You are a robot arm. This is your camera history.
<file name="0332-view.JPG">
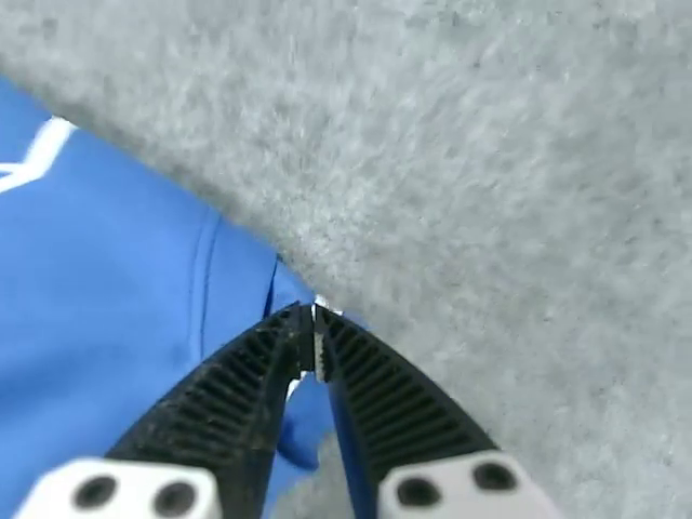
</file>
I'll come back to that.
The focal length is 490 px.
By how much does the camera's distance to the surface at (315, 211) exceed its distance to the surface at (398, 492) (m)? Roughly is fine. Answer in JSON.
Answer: {"value_m": 0.09}
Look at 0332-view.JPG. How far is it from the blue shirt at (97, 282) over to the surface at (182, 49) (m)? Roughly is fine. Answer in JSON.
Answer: {"value_m": 0.07}
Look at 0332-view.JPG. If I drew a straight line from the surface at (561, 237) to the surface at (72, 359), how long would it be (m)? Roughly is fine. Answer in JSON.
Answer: {"value_m": 0.16}
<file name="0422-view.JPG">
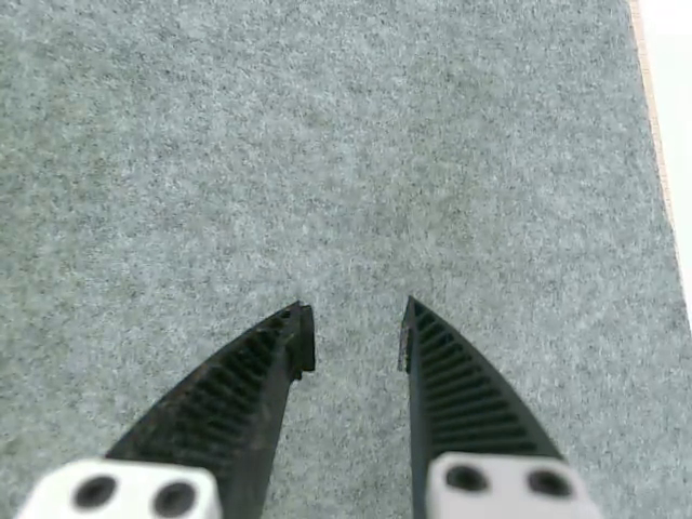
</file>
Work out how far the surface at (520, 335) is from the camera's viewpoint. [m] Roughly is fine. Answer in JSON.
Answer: {"value_m": 0.26}
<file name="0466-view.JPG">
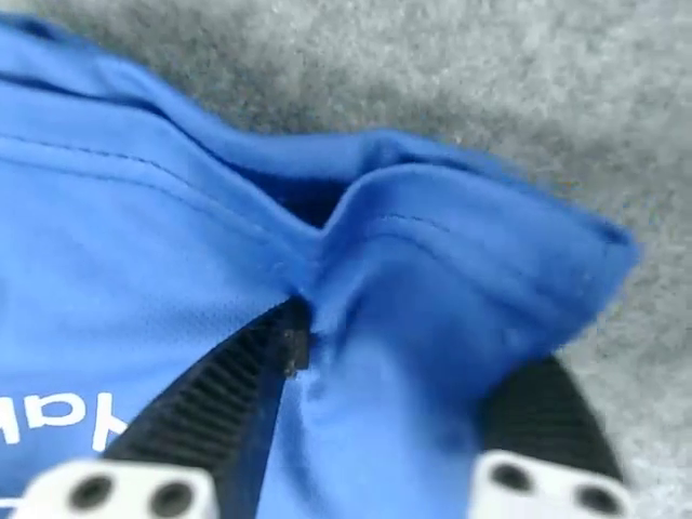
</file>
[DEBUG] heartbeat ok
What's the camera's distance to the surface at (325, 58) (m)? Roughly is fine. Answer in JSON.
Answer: {"value_m": 0.10}
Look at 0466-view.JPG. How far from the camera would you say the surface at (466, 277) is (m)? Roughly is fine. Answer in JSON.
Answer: {"value_m": 0.11}
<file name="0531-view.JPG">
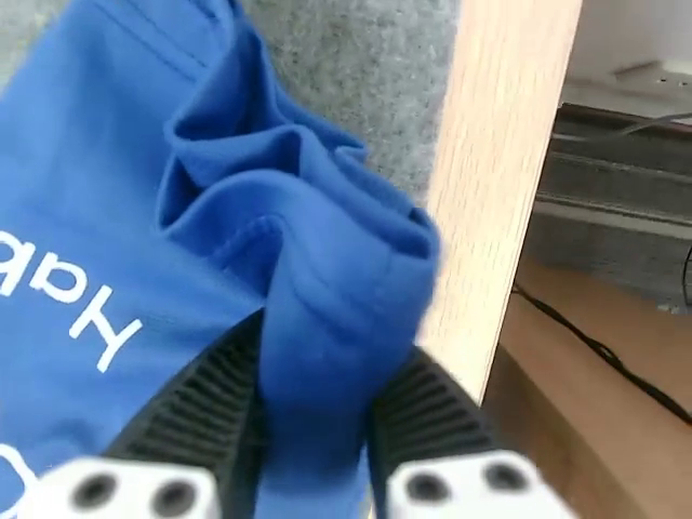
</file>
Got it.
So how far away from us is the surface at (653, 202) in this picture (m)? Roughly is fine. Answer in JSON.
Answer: {"value_m": 0.92}
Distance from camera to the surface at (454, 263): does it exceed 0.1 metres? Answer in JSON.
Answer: {"value": true}
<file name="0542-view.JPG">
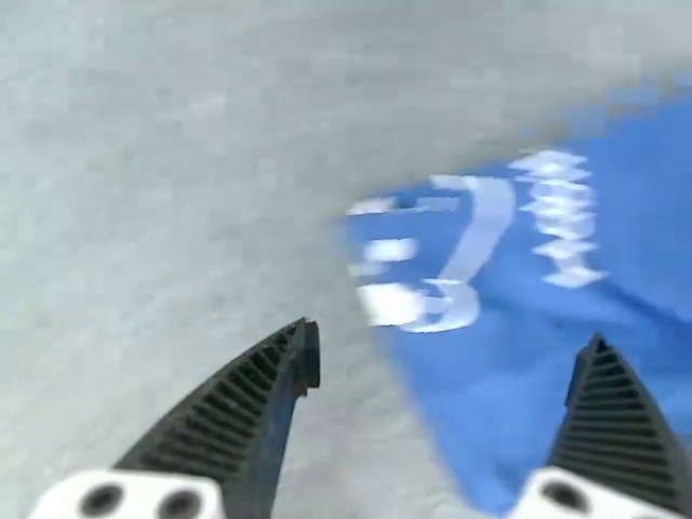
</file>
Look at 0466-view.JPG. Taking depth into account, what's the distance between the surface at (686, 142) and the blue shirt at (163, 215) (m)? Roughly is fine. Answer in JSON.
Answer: {"value_m": 0.11}
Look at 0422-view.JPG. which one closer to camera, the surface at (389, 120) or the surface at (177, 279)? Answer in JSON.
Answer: {"value": "surface at (177, 279)"}
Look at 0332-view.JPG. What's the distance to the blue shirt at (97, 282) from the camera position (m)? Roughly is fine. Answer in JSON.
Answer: {"value_m": 0.14}
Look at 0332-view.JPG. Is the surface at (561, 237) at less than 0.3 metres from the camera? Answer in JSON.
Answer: {"value": true}
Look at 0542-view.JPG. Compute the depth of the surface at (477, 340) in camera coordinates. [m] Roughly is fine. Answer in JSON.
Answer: {"value_m": 0.24}
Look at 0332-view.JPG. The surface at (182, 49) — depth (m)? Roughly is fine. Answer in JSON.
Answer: {"value_m": 0.15}
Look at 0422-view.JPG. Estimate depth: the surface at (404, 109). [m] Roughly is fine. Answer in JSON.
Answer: {"value_m": 0.26}
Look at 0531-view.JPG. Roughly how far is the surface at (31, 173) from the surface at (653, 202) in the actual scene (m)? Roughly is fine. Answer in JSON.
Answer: {"value_m": 1.03}
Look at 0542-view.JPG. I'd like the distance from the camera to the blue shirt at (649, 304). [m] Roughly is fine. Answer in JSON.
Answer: {"value_m": 0.23}
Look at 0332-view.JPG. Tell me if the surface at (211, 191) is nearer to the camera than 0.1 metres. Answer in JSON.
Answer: {"value": false}
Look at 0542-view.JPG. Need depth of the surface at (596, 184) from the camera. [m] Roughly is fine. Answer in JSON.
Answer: {"value_m": 0.22}
